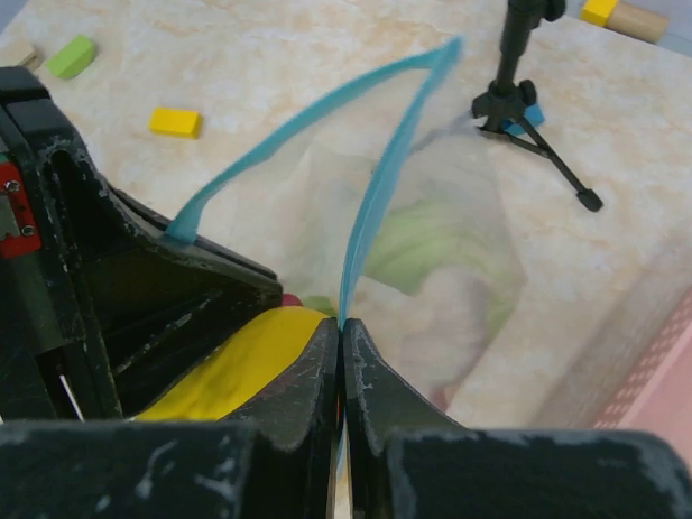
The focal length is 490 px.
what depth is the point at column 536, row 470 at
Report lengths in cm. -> 3.1 centimetres
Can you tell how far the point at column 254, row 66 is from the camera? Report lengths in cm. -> 50.9 centimetres
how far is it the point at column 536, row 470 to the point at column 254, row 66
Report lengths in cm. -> 53.6 centimetres
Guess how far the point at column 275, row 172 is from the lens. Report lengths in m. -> 0.470 metres
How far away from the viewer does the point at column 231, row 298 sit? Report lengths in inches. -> 7.2 inches
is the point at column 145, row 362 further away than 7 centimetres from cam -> yes
